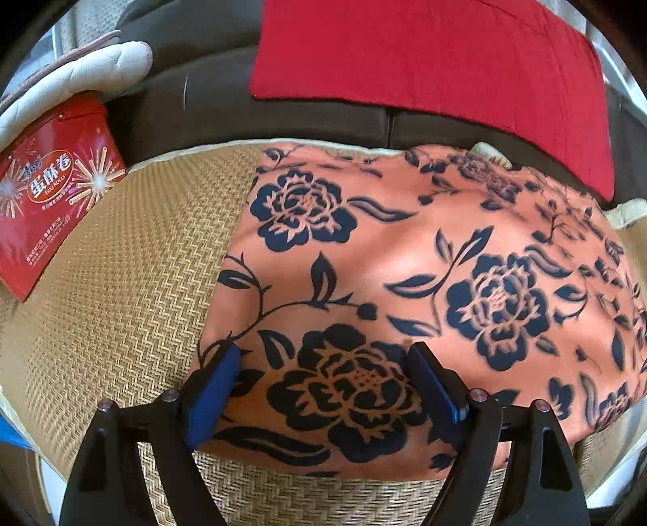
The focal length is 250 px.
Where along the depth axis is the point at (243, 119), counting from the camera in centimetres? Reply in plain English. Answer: I'd estimate 38.7 cm.
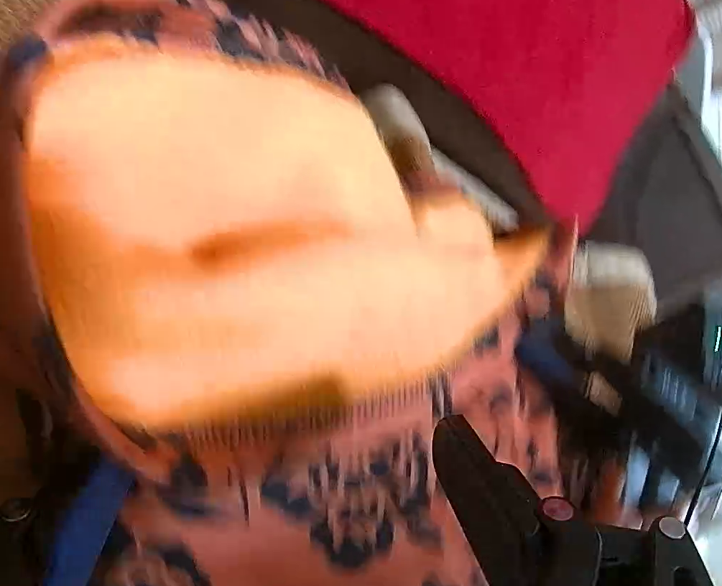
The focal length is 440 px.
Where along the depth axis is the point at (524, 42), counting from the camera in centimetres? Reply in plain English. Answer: I'd estimate 37.8 cm.
